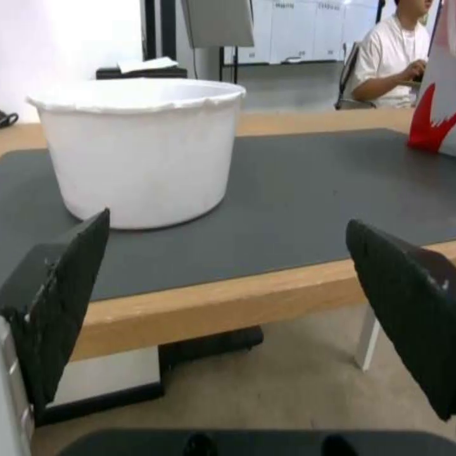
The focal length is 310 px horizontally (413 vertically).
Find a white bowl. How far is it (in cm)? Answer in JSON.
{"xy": [140, 147], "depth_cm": 27.0}
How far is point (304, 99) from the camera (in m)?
3.258
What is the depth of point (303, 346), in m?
1.307
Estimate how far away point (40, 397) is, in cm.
8.2
